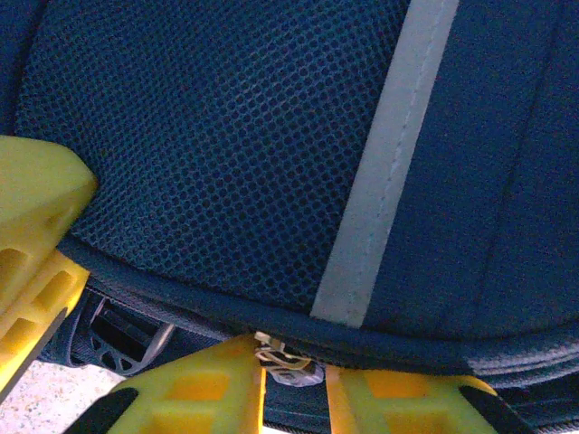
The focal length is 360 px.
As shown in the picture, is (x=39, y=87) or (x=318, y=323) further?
(x=39, y=87)

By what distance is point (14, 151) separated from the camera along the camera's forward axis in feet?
0.244

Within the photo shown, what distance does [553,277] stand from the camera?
64 millimetres

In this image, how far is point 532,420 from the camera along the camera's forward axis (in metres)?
0.089

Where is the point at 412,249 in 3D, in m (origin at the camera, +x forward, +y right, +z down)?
(0.066, 0.023, 0.005)

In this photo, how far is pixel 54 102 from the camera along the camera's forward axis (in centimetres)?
8.8

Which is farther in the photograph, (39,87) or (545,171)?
(39,87)

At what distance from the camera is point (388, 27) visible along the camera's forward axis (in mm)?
73

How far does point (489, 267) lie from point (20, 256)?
0.301 ft

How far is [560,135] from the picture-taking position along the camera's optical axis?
0.066m

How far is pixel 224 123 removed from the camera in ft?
0.252

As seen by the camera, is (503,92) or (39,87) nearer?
(503,92)

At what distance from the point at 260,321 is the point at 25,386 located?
0.841 feet

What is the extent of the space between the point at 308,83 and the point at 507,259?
0.052 meters

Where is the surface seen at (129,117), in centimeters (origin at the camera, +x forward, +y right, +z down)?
(8.4, -3.8, -2.4)

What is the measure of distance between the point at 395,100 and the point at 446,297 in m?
0.039

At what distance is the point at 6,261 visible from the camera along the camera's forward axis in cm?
7.0
